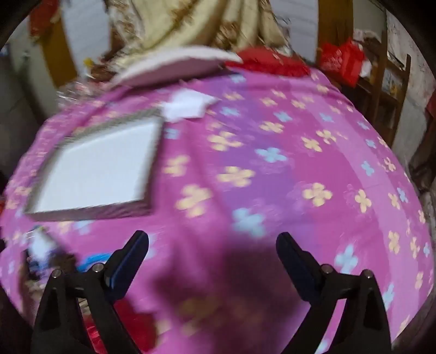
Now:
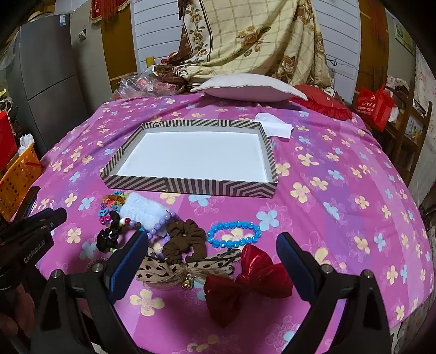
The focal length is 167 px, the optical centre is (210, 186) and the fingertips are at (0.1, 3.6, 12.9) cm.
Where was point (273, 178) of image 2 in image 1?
[142, 191]
